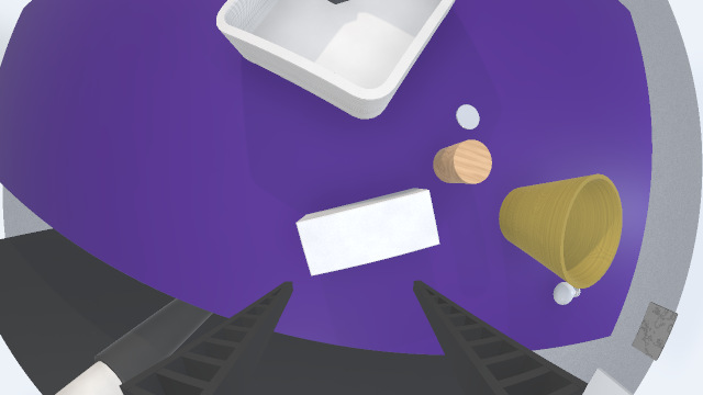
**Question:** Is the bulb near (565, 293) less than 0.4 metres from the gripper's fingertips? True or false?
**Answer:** True

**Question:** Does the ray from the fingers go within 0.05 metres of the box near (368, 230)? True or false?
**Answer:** True

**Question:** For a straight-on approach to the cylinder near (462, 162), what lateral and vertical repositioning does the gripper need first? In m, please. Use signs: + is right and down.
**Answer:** (+0.077, -0.073)

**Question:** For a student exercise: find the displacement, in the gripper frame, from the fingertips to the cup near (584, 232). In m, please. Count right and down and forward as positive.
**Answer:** (+0.201, -0.019, +0.022)

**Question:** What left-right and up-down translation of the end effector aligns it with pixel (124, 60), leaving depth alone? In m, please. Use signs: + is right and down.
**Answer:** (-0.289, -0.220)

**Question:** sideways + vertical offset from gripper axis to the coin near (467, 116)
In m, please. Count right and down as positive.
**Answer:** (+0.104, -0.120)

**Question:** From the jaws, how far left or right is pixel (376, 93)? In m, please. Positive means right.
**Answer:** +0.015

